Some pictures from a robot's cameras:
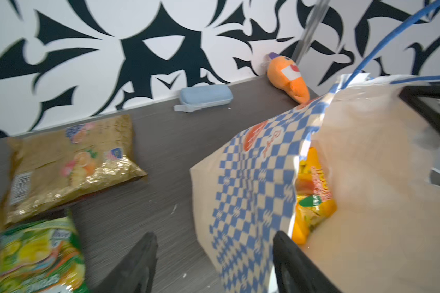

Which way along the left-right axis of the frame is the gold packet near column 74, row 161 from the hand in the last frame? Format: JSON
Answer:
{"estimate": "left"}
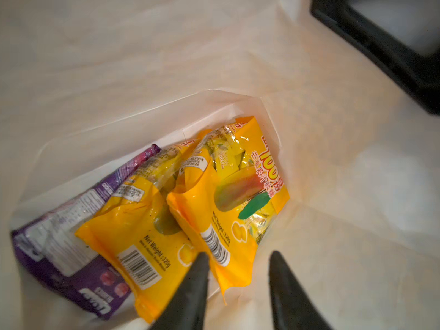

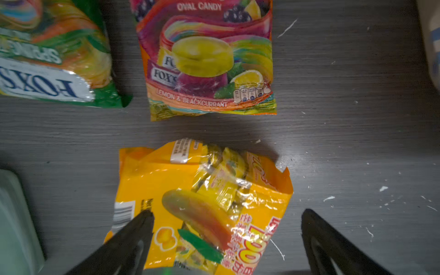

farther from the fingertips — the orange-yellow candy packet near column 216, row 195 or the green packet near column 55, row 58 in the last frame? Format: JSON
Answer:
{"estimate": "green packet"}
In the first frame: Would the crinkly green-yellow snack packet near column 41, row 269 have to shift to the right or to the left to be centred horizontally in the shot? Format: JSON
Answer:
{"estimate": "right"}
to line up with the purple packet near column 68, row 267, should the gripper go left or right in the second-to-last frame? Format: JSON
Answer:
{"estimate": "left"}
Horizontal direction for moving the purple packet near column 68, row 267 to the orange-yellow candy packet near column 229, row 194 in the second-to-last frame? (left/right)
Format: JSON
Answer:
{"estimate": "right"}
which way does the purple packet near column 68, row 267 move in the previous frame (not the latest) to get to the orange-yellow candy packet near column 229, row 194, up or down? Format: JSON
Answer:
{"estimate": "up"}
